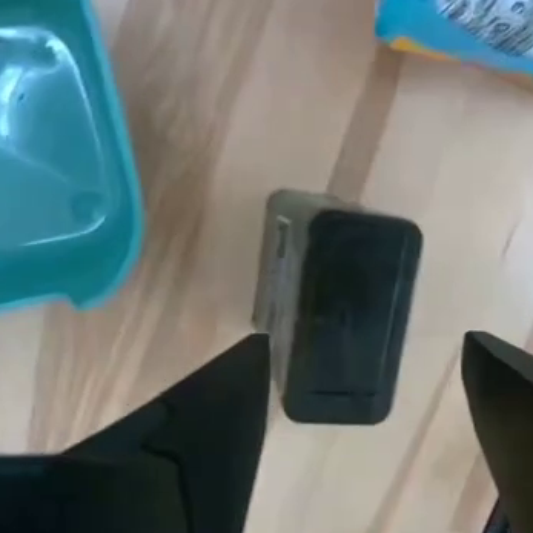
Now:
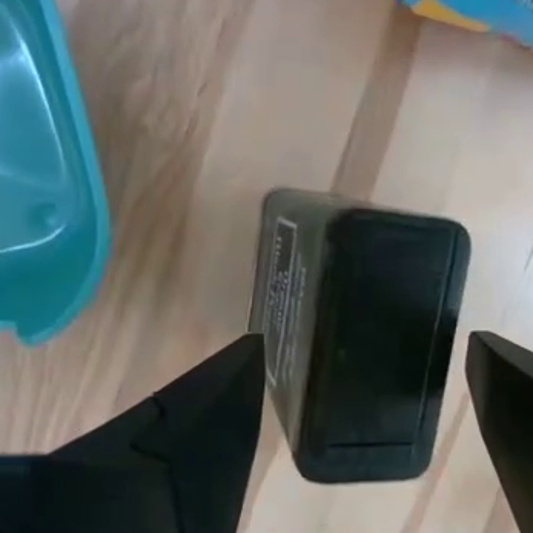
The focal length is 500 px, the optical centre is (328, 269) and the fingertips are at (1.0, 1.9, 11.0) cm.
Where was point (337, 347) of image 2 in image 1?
[314, 316]
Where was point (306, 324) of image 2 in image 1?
[293, 301]
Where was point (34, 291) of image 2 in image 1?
[81, 268]
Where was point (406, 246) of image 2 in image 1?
[369, 241]
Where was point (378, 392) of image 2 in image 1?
[347, 350]
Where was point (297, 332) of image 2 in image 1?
[287, 306]
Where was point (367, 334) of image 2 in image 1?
[339, 306]
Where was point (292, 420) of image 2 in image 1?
[282, 373]
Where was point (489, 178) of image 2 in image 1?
[465, 184]
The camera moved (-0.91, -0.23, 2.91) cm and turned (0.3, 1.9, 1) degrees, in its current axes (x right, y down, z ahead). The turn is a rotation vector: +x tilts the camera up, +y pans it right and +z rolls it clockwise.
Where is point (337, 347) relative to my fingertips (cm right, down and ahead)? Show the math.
Same point in image 1: (314, 316)
Lens distortion: small
Without the rotation = (314, 316) rotated by (-0.3, -1.9, -1) degrees = (298, 319)
Parallax in x = 298 - 337 = -39 px
Pixels from centre = 298 - 328 = -30 px
Depth = (focal length * move right - pixels from centre * move ahead) / parallax = (500 * (-0.91) - (-30) * 2.91) / (-39) = (-455 - (-87.3)) / (-39) = -367.7 / (-39) = 9.4 cm
Right of the camera = (x - centre x) * depth / focal length = (337 - 328) * 9.4 / 500 = 0.2 cm
Down from the camera = (y - centre y) * depth / focal length = (347 - 269) * 9.4 / 500 = 1.5 cm
From the fingertips = (right, down, depth) - fingertips = (0.2, 1.5, 9.4) - (1.0, 1.9, 11.0) = (-0.8, -0.4, -1.6) cm
Is that point where the fingertips would close? yes
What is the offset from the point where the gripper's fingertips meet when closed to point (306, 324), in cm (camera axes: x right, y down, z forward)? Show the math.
Same point in image 1: (293, 301)
Lens distortion: small
Without the rotation = (293, 301) rotated by (-0.3, -1.9, -1) degrees = (277, 304)
Parallax in x = 277 - 306 = -29 px
Pixels from centre = 277 - 328 = -51 px
Depth = (focal length * move right - pixels from centre * move ahead) / parallax = (500 * (-0.91) - (-51) * 2.91) / (-29) = (-455 - (-148.41)) / (-29) = -306.59 / (-29) = 10.6 cm
Right of the camera = (x - centre x) * depth / focal length = (306 - 328) * 10.6 / 500 = -0.5 cm
Down from the camera = (y - centre y) * depth / focal length = (324 - 269) * 10.6 / 500 = 1.2 cm
From the fingertips = (right, down, depth) - fingertips = (-0.5, 1.2, 10.6) - (1.0, 1.9, 11.0) = (-1.5, -0.7, -0.4) cm
Is that point where the fingertips would close? yes
